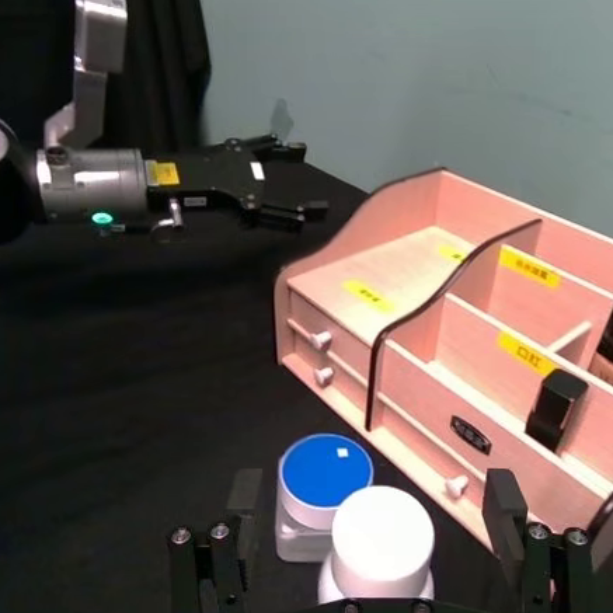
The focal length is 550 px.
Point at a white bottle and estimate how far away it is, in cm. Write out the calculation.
Location: (380, 542)
Endpoints: (333, 542), (434, 542)
Apparent size = 434 - 333 = 101 px
Physical size: about 3.4 cm
Distance from the camera = focal length * physical size / apparent size = 550 * 3.4 / 101 = 18.5 cm
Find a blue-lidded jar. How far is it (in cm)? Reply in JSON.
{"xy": [320, 486], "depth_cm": 30.8}
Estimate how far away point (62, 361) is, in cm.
46.7
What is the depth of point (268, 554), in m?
0.333
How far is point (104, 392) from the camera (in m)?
0.440
